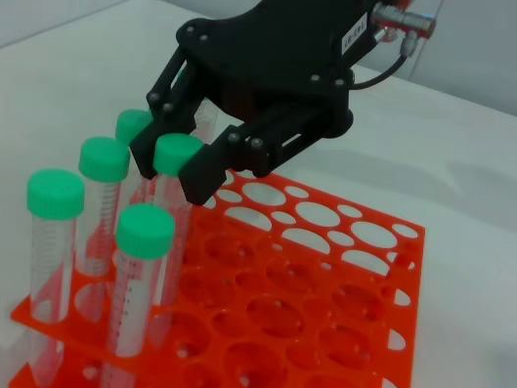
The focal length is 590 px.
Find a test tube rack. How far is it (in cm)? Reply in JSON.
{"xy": [280, 366], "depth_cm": 26.1}
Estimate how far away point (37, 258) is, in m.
0.235
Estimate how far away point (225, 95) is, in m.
0.263
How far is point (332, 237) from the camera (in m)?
0.418
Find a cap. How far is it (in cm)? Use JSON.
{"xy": [55, 194], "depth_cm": 21.4}
